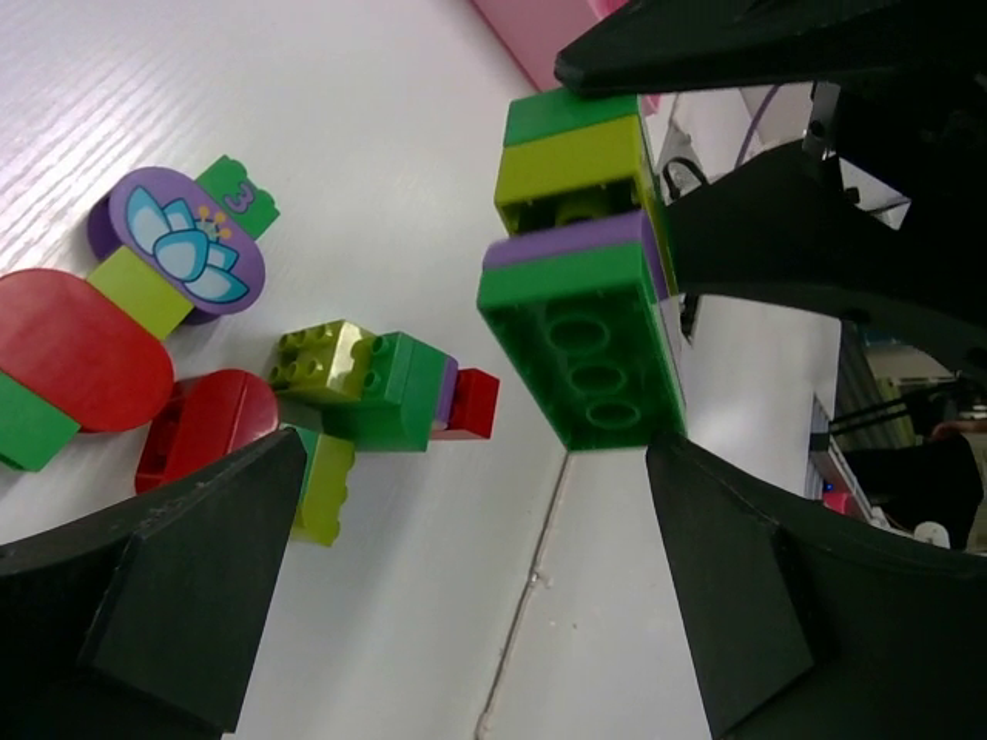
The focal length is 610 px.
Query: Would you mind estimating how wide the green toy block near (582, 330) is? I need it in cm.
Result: Approximately 3.1cm.
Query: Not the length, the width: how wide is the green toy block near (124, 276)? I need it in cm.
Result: Approximately 1.8cm.
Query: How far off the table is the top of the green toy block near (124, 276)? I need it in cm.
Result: Approximately 3.2cm.
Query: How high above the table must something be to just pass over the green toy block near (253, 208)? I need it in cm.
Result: Approximately 3.2cm.
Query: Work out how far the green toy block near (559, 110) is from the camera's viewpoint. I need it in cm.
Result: Approximately 13.7cm.
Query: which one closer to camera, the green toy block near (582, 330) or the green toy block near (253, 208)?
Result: The green toy block near (582, 330).
